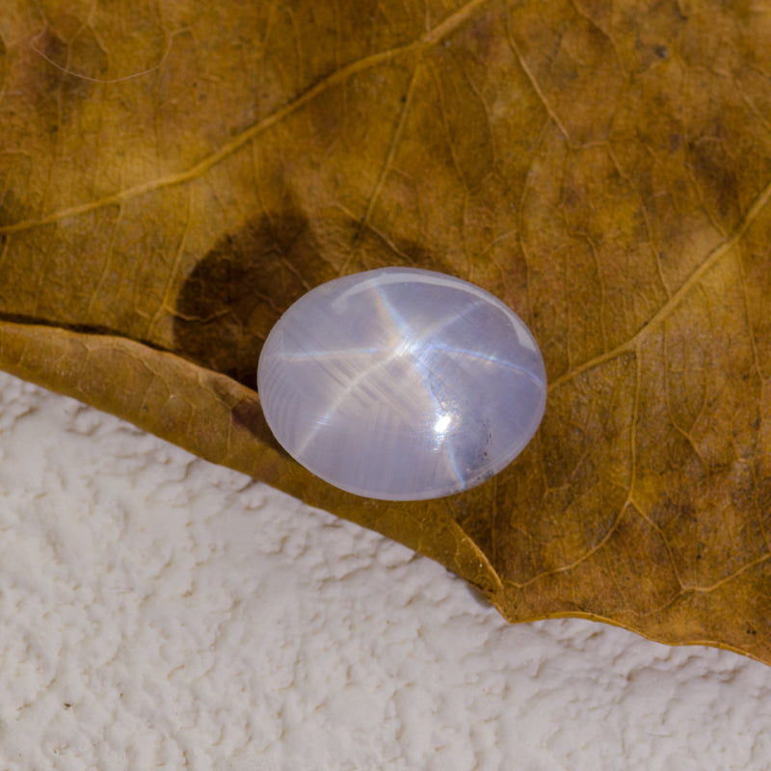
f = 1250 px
[request] How far does the camera sit from the oval cabochon gemstone @ <402, 384>?
[reply] Roughly 48 millimeters from the viewpoint.
[request] Find the depth of the point at <686, 193>.
[reply] Depth: 50 millimeters.
[request] Could you tell me how far apart the oval cabochon gemstone @ <402, 384> and the point at <756, 295> really are?
[reply] Approximately 15 millimeters.
[request] Work out how far the point at <612, 288> is from the camera's viewpoint.
[reply] The camera is 51 millimeters from the point at <612, 288>.
[request] What depth would a depth sensor at the camera report for the point at <756, 295>?
[reply] The depth is 50 millimeters.
